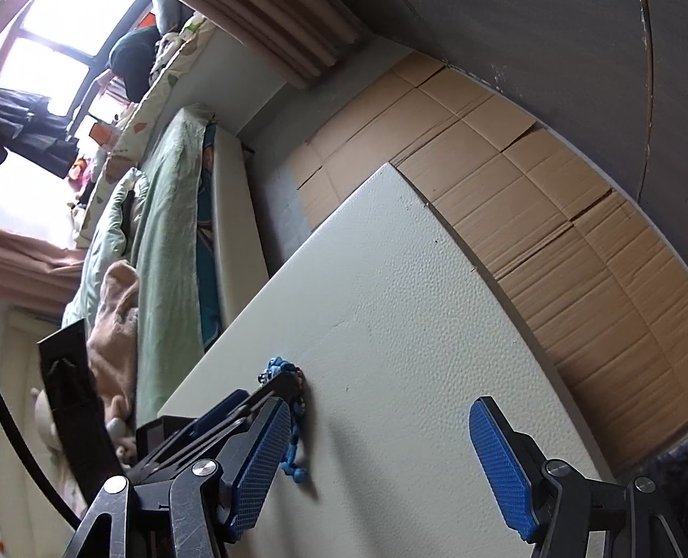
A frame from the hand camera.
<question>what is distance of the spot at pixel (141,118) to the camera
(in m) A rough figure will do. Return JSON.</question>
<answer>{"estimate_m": 1.26}</answer>
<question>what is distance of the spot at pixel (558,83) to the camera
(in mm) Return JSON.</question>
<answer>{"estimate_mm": 436}</answer>
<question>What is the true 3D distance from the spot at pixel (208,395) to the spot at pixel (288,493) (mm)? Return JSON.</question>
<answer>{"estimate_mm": 149}</answer>
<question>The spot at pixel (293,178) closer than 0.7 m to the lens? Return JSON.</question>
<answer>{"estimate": false}</answer>
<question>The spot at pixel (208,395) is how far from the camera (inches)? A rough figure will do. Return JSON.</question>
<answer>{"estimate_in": 12}</answer>
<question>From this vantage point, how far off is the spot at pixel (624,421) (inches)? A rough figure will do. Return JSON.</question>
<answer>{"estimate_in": 14}</answer>
